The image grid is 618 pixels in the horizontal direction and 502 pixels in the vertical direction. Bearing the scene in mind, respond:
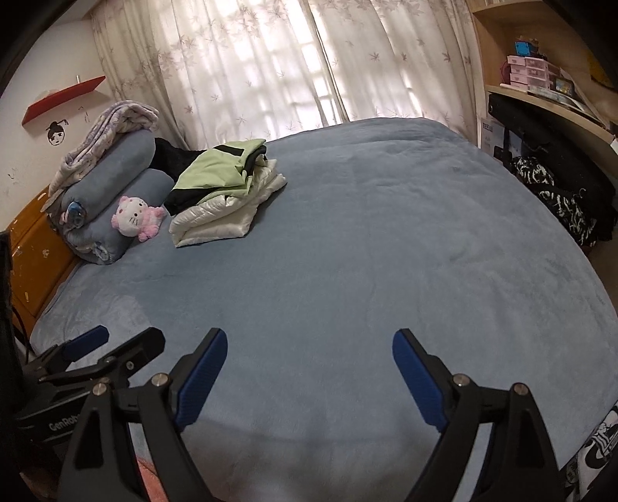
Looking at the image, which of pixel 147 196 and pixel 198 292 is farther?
pixel 147 196

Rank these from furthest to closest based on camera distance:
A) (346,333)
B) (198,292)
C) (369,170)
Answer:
1. (369,170)
2. (198,292)
3. (346,333)

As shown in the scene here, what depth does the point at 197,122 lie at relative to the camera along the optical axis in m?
1.166

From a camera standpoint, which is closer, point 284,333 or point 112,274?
point 284,333

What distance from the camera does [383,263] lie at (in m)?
0.382

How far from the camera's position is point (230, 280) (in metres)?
0.448

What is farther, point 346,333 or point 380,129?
point 380,129

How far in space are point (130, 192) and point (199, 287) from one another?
2.480ft

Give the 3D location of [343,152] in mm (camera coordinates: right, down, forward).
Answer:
(125, -417, 795)

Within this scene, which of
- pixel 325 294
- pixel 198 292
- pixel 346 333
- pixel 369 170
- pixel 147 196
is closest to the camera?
pixel 346 333

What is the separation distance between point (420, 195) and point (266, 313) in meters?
0.431

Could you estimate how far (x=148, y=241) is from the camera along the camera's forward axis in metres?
0.738

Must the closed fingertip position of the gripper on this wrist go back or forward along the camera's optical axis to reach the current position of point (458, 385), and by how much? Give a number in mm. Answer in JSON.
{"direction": "back", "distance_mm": 63}

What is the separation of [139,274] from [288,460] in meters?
0.649

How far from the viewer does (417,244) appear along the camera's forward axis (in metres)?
0.391

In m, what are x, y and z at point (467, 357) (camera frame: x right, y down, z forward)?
(0.196, 0.114, 0.230)

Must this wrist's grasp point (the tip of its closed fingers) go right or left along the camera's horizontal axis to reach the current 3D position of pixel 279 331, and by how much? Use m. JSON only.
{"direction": "left", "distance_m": 0.045}

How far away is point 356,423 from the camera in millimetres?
218

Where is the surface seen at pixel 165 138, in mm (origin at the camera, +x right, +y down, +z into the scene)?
(-971, -858, 1207)

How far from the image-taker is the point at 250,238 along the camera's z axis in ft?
1.763

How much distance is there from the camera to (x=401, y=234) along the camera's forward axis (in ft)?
1.379

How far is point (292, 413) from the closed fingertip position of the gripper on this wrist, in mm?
182

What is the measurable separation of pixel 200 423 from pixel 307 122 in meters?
1.437

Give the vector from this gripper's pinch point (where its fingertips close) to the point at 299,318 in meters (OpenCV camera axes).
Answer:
(-0.017, 0.042, 0.215)

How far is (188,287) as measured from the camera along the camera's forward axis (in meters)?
0.470

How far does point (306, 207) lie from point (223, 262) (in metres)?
0.241

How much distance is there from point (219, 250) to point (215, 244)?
0.135 ft
